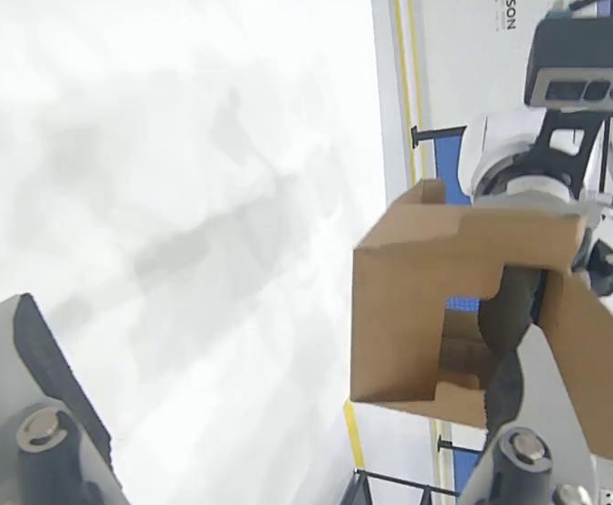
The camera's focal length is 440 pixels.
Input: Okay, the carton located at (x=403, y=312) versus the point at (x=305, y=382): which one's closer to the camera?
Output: the carton located at (x=403, y=312)
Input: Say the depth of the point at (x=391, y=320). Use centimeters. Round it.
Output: about 19 cm
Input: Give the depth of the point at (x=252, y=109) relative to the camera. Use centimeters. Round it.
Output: about 38 cm
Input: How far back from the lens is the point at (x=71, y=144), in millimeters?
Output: about 230 mm
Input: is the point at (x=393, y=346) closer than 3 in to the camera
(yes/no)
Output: no
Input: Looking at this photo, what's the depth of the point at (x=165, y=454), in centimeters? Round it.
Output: about 29 cm
